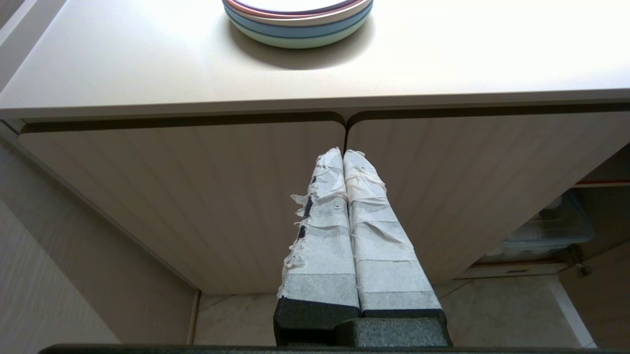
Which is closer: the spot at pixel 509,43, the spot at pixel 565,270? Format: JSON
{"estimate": "spot at pixel 509,43"}
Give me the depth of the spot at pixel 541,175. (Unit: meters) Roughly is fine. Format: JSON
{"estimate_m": 0.51}
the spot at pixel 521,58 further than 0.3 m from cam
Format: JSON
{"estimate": true}
